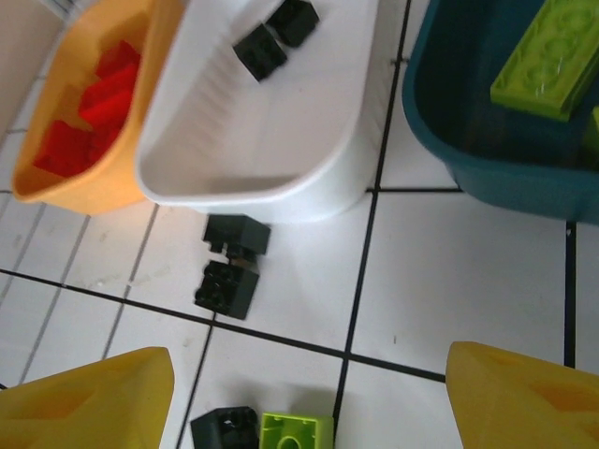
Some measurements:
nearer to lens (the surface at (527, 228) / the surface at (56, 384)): surface at (56, 384)
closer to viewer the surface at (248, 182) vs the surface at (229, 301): surface at (229, 301)
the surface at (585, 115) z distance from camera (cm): 18.4
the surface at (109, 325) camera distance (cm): 30.2
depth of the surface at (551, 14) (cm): 18.0
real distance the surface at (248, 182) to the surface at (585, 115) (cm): 20.7
